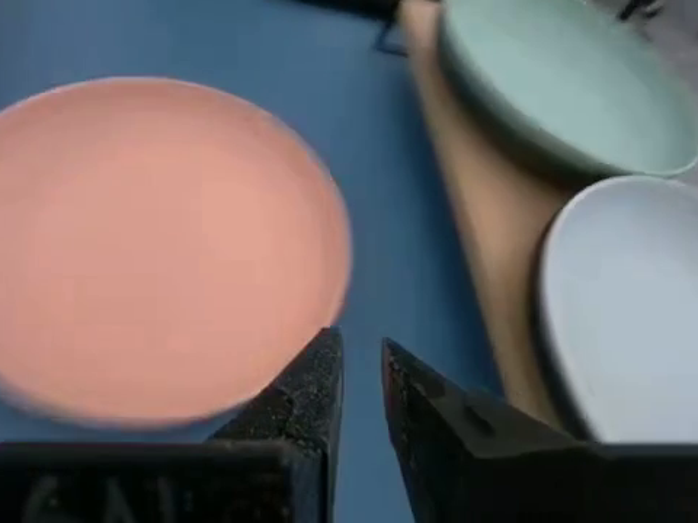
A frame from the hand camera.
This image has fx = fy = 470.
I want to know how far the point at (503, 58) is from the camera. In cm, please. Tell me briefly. Somewhere near 32.9 cm.
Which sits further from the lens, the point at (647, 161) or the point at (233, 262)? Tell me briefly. The point at (647, 161) is farther.
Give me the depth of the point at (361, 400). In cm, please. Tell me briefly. Its depth is about 24.0 cm.
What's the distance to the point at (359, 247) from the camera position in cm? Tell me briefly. Roughly 28.7 cm.
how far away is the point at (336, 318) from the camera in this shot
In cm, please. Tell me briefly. 25.8 cm.
